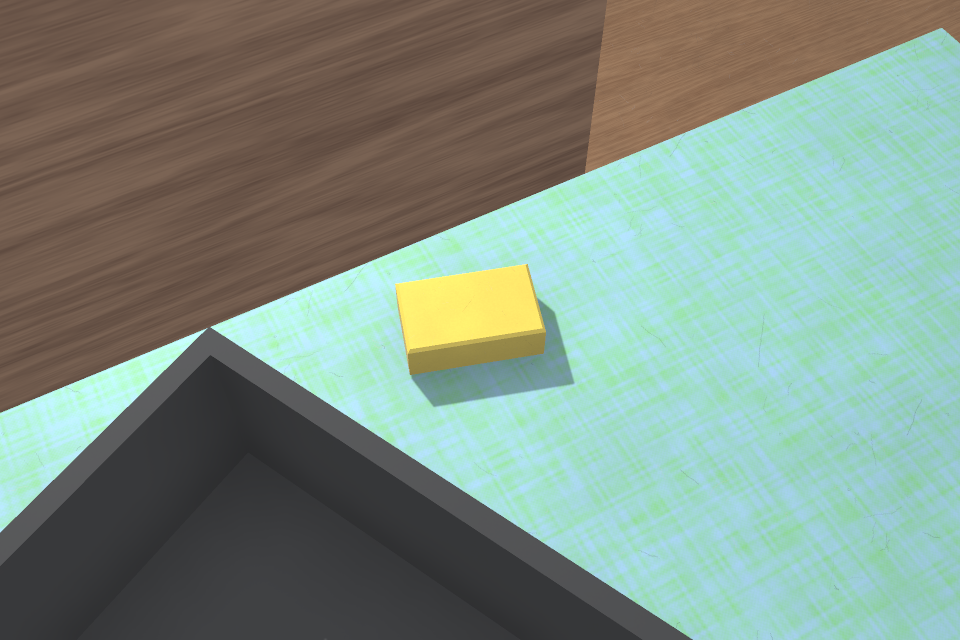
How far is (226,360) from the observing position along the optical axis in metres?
0.355

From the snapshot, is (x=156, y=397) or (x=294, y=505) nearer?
(x=156, y=397)

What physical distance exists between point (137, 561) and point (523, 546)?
15.3 cm

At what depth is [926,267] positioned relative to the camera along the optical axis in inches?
18.57

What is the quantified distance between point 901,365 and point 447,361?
19.0 cm

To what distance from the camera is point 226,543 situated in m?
0.394

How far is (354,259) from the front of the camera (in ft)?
3.268

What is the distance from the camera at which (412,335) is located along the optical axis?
42.7cm

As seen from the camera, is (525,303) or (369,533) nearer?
(369,533)

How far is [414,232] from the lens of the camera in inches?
39.75

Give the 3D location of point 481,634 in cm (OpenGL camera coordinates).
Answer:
(0.1, -11.2, -37.6)

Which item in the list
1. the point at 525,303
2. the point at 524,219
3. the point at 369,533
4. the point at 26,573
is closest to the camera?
the point at 26,573

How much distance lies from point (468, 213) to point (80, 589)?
2.325ft

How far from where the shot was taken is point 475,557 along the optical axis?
0.340 meters

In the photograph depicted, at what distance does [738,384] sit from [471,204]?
610mm

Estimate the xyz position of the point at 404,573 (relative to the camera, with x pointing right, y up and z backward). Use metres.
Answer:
(-0.028, -0.093, -0.388)

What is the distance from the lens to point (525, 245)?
0.478m

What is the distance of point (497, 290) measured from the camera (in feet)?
1.444

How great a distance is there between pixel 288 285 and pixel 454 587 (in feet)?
2.085

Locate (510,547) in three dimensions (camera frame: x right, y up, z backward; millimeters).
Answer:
(9, -68, -318)

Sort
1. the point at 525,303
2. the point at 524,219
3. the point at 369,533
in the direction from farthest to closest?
the point at 524,219 > the point at 525,303 > the point at 369,533

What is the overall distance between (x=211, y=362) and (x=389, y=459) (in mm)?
73

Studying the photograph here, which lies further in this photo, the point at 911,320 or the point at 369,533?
the point at 911,320
